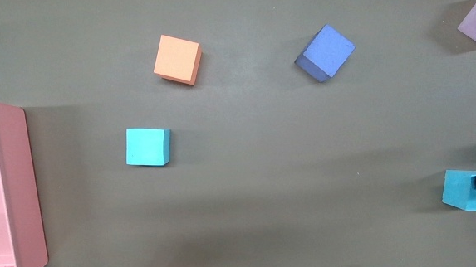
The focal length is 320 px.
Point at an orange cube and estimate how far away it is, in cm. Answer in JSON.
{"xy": [179, 55], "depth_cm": 50.3}
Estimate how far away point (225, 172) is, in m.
0.585
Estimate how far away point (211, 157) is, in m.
0.582
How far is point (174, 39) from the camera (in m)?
0.501
